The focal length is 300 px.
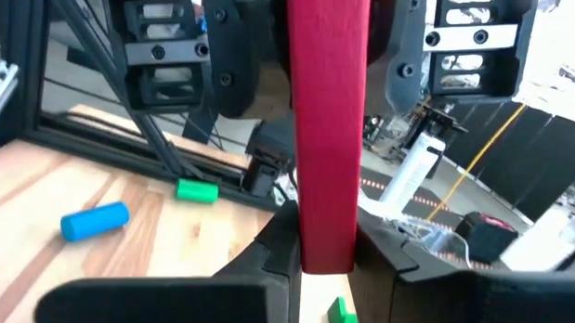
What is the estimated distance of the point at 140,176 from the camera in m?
0.48

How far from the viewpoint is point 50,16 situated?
15.06 inches

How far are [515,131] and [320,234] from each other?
527.8cm

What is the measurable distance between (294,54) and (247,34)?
0.219 feet

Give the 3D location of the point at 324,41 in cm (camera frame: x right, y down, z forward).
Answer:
(0.8, -2.4, 6.0)

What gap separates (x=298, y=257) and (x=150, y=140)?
43.3cm

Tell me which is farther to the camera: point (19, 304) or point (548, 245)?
point (548, 245)

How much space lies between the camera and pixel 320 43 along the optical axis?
0.06 metres

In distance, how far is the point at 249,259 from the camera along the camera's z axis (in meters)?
0.07

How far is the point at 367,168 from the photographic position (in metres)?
4.00

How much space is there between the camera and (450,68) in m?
0.15

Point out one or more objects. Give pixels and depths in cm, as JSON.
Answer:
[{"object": "red block", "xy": [329, 134], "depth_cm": 6.9}]

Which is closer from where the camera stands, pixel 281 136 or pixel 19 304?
pixel 19 304

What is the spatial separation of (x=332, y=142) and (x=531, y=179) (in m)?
5.08

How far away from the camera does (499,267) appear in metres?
2.83

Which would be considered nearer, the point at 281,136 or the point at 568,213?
the point at 281,136

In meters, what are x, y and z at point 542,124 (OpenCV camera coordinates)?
(3.420, -0.491, 3.908)

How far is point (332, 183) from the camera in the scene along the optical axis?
2.92 inches
